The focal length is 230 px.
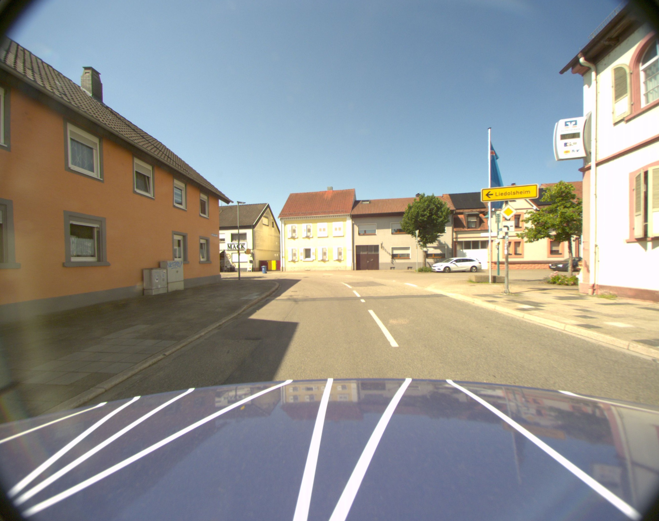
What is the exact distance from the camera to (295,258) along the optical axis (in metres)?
31.0

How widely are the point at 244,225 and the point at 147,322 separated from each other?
27.7 m

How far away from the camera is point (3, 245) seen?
5.49m

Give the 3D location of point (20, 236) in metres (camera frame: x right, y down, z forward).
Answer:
(-7.78, -0.65, 5.81)

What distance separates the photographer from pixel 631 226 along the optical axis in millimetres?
6886

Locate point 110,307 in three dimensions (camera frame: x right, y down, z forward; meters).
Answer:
(-7.26, 1.46, 7.64)

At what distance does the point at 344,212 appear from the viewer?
29.8 m

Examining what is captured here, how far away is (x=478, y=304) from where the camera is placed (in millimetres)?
7701

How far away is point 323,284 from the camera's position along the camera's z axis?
15.9 metres

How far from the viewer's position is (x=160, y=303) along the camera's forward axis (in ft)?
27.9

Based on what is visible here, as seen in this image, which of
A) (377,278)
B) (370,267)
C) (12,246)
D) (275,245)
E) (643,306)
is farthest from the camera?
(275,245)

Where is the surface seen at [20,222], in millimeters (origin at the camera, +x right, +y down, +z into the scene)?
(-7765, -1009, 5783)

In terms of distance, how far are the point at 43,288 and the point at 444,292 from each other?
1384 cm

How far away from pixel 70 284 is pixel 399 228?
27464mm

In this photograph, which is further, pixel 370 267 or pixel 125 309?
pixel 370 267

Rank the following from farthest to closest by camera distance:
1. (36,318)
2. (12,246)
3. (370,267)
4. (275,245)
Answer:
(275,245)
(370,267)
(36,318)
(12,246)

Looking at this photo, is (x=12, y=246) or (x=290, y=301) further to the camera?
(x=290, y=301)

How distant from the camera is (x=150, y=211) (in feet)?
32.9

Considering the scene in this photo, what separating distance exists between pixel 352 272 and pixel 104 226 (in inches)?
872

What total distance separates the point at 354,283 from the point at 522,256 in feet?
73.4

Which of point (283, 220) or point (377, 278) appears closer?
point (377, 278)

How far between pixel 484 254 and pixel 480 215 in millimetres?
4535

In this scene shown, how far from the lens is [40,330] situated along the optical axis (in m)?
5.33
